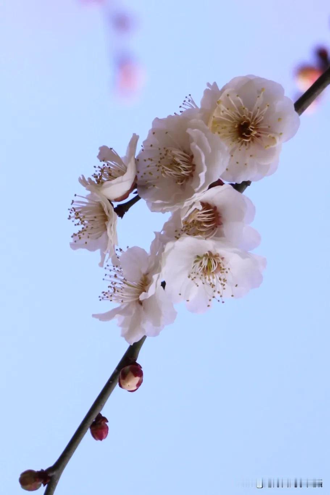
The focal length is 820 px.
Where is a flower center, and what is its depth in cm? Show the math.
Position in the image: (241, 121)
Endpoints: (214, 112), (274, 135)
Apparent size = sqrt((274 - 214)^2 + (135 - 112)^2) = 64 px
Actual size ≈ 1.6 cm
Distance from the camera = focal length * actual size / apparent size = 820 * 1.6 / 64 = 20.5 cm
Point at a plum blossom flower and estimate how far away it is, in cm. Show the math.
Position in the image: (208, 272)
Endpoints: (161, 272), (260, 272)
Apparent size = 260 - 161 = 99 px
Actual size ≈ 2.4 cm
Distance from the camera = focal length * actual size / apparent size = 820 * 2.4 / 99 = 19.9 cm
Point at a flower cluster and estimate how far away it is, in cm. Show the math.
Position in the image: (192, 204)
Endpoints: (128, 387), (262, 78)
Apparent size = sqrt((262 - 128)^2 + (387 - 78)^2) = 337 px
Actual size ≈ 8.3 cm
Distance from the camera = focal length * actual size / apparent size = 820 * 8.3 / 337 = 20.2 cm
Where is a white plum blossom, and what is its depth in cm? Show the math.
Position in the image: (250, 125)
Endpoints: (241, 77), (260, 178)
Apparent size = sqrt((260 - 241)^2 + (178 - 77)^2) = 103 px
Actual size ≈ 2.5 cm
Distance from the camera = focal length * actual size / apparent size = 820 * 2.5 / 103 = 19.9 cm
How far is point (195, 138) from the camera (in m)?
0.19
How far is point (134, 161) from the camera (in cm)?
20.1
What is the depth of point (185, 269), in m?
0.20
